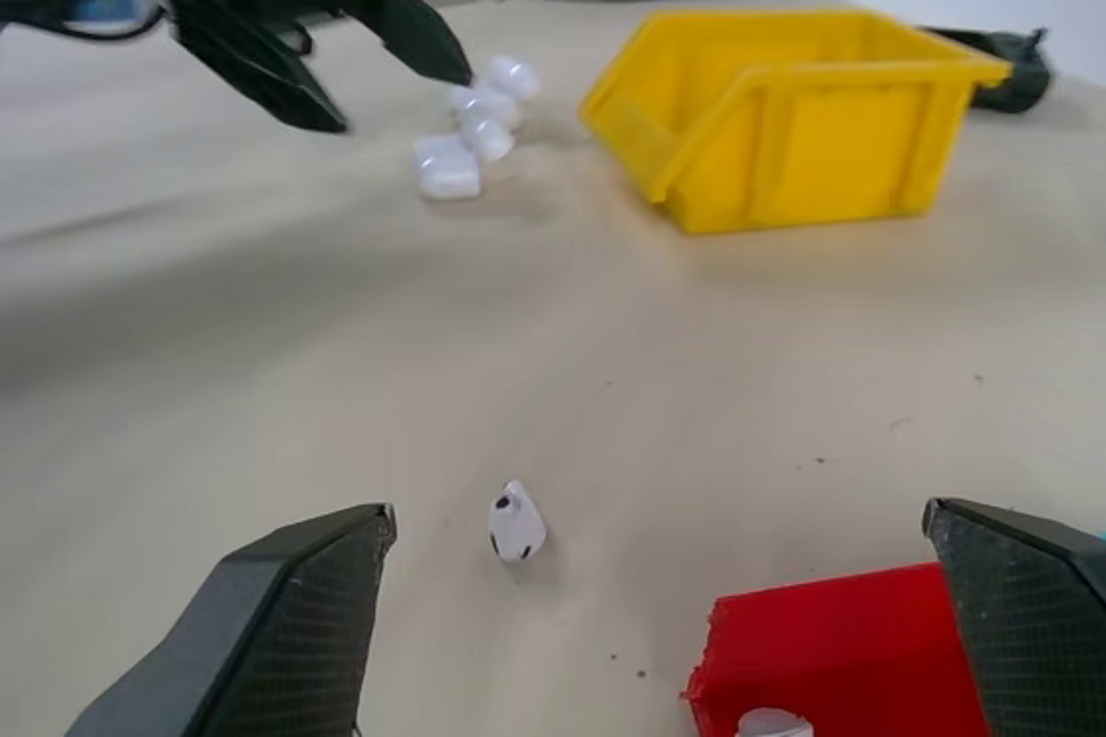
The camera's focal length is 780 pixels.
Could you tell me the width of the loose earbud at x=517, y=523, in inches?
About 0.6 in
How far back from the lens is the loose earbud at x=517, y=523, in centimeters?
About 22.8 cm
